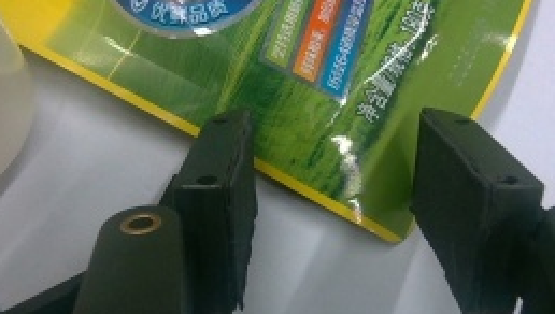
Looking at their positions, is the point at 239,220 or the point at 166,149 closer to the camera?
the point at 239,220

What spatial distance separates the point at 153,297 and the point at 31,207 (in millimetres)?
62

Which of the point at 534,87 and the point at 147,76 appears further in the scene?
the point at 534,87

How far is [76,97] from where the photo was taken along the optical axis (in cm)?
11.4

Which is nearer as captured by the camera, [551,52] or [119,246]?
[119,246]

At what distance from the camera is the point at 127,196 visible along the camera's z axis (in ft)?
0.348

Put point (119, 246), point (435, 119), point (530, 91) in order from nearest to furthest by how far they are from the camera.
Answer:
point (119, 246)
point (435, 119)
point (530, 91)

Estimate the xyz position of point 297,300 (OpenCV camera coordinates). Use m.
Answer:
(0.005, 0.031, 0.100)

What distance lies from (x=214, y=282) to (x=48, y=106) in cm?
6.6

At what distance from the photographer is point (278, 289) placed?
101 millimetres

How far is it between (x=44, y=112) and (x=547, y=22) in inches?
5.60

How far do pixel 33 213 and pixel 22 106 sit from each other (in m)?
0.023

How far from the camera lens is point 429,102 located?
103 millimetres

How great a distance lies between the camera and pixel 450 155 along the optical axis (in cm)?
7.9

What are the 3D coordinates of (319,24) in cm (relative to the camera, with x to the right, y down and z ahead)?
(0.9, -2.9, 10.4)

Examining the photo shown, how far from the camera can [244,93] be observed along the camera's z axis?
10.0cm

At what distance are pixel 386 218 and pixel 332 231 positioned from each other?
0.014 metres

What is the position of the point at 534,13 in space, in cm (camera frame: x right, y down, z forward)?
(7.9, -4.4, 13.9)

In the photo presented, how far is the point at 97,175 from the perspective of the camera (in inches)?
4.23

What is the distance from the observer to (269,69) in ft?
0.329

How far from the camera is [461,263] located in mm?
77

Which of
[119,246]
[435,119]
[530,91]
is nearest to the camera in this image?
[119,246]
